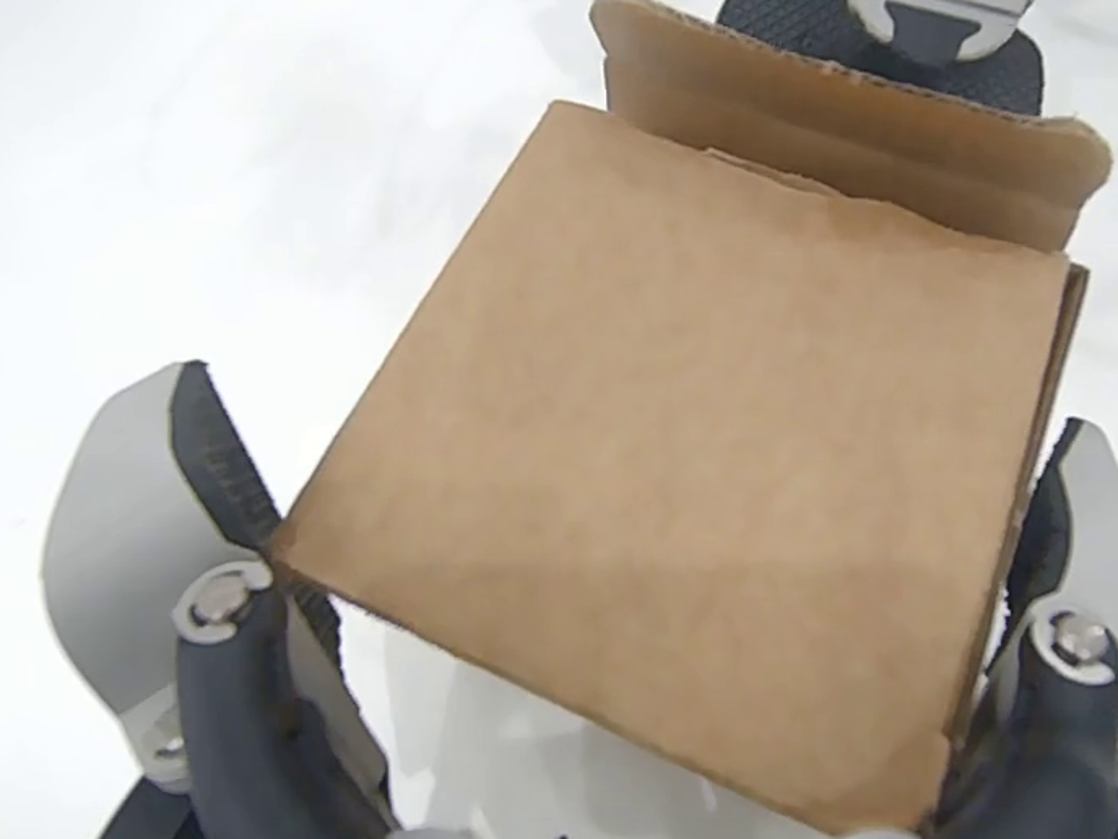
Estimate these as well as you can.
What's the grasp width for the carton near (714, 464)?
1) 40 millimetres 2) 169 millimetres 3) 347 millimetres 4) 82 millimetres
4
